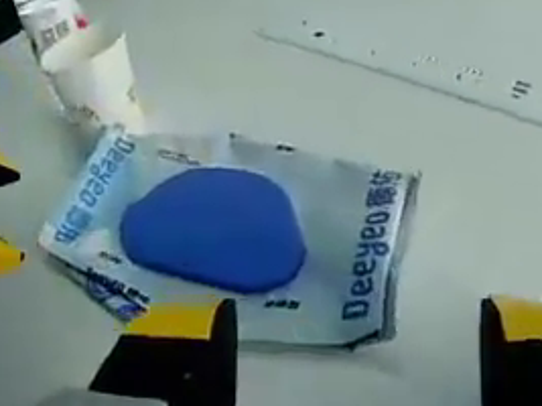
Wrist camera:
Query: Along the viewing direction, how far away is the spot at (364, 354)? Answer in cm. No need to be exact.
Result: ~19 centimetres
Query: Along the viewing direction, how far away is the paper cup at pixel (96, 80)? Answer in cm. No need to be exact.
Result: ~27 centimetres
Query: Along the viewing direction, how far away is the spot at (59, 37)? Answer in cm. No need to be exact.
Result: ~31 centimetres
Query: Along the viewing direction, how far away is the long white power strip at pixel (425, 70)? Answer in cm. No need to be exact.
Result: ~33 centimetres
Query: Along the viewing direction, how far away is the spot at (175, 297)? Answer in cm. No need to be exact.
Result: ~22 centimetres
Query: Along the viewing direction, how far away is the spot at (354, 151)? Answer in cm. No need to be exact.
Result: ~28 centimetres
